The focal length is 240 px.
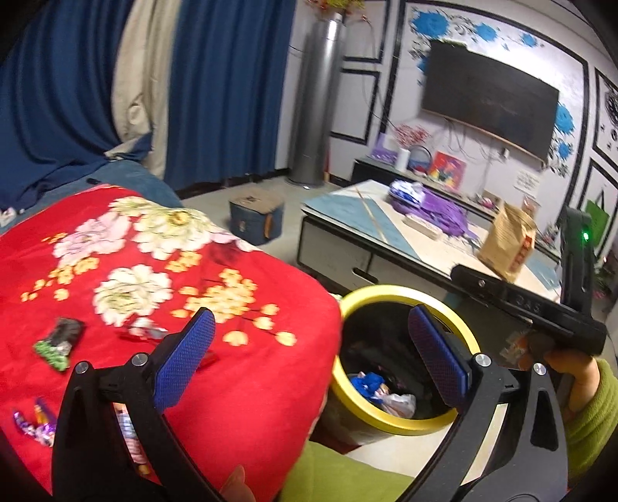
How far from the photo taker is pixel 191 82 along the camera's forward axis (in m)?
1.266

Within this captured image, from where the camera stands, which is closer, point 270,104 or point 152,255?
point 152,255

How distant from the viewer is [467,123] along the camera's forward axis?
1.468 metres

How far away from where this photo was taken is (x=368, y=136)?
7.072 feet

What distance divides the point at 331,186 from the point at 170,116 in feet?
5.701

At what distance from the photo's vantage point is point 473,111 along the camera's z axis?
4.565 ft

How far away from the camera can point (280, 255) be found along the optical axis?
134.5 cm

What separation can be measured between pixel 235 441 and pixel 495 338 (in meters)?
0.837

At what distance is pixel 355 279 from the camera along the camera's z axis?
876 millimetres

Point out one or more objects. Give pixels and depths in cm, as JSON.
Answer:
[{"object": "red blanket", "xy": [251, 386], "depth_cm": 17.0}]

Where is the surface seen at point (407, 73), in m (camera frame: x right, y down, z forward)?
(0.920, -1.613, 1.651)

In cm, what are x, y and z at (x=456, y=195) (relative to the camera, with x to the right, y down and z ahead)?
(114.2, -39.1, 156.0)

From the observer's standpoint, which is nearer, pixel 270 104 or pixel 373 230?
pixel 373 230

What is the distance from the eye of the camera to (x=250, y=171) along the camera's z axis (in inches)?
85.28

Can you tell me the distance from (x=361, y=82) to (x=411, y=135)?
2.656 ft

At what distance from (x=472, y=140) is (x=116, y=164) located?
8.446 ft

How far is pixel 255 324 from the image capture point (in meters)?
0.225

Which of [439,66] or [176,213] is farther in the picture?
[439,66]
